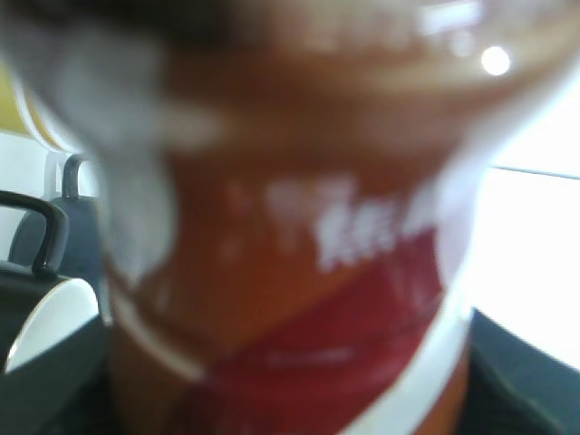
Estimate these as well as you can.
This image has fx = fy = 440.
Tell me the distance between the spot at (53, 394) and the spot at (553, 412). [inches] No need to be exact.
3 in
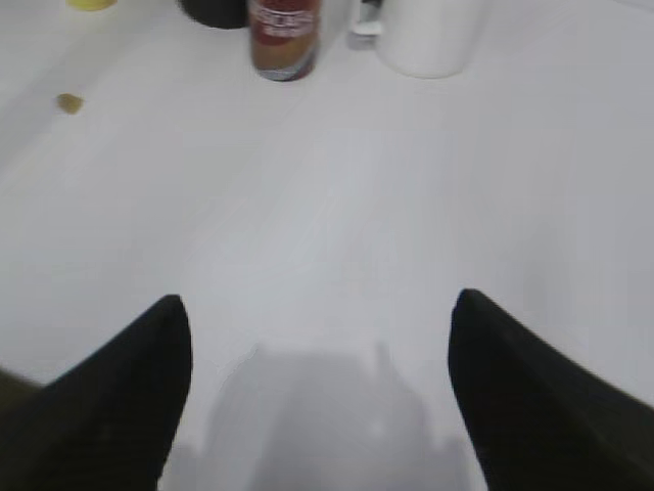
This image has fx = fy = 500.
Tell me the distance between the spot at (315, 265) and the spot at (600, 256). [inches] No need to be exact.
7 in
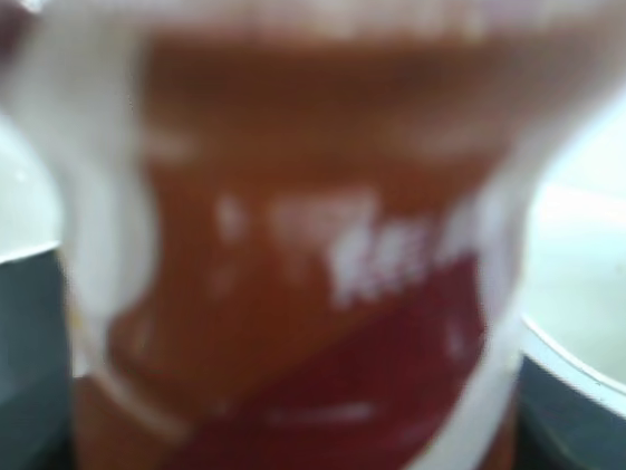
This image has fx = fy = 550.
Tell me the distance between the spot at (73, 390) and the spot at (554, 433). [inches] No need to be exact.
3 in
